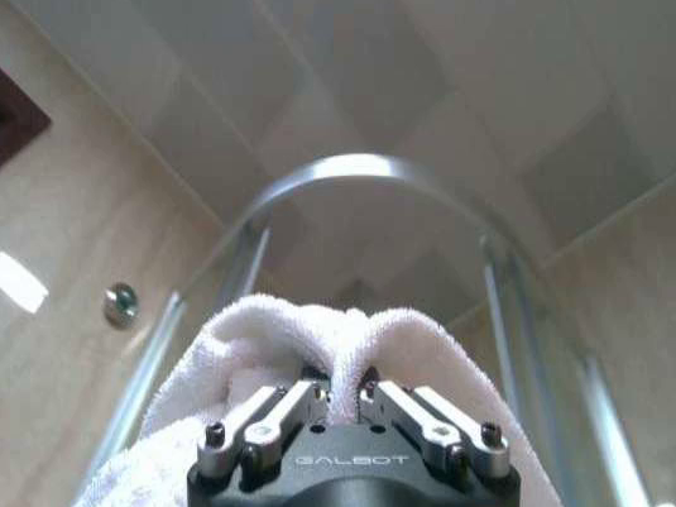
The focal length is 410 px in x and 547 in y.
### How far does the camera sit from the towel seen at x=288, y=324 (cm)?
20.5

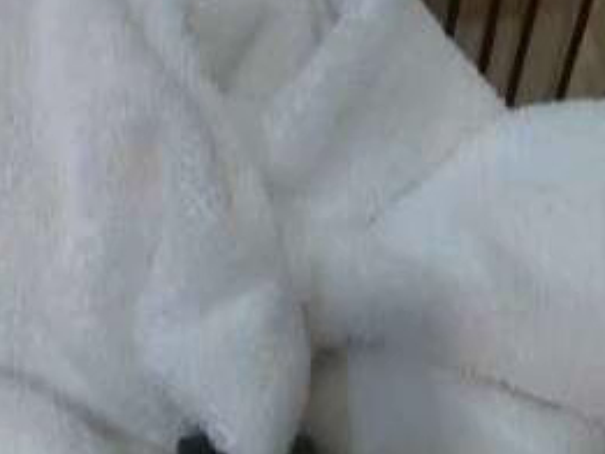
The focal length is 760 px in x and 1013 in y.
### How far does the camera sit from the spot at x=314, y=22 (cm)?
22.9

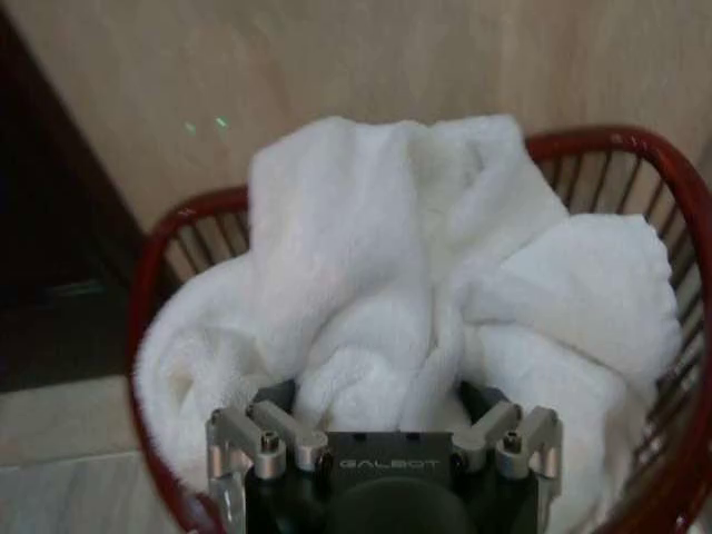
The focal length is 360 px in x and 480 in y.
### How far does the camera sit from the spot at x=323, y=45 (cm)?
23.4

